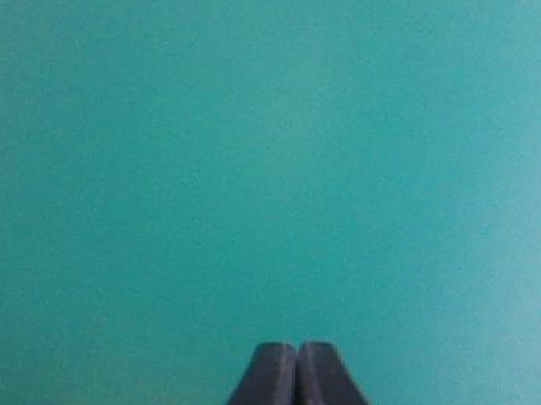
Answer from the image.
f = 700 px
shallower of point (339, 188) and point (270, 391) ... point (270, 391)
point (356, 120) depth estimate ... 35.0 centimetres
camera-to-point (495, 92) distance ... 33.5 centimetres
depth reading for point (397, 387) ... 30.2 centimetres
closer to camera (point (464, 52) vs point (536, 360)) ... point (536, 360)
point (356, 120)–point (270, 391) distance ... 26.4 centimetres
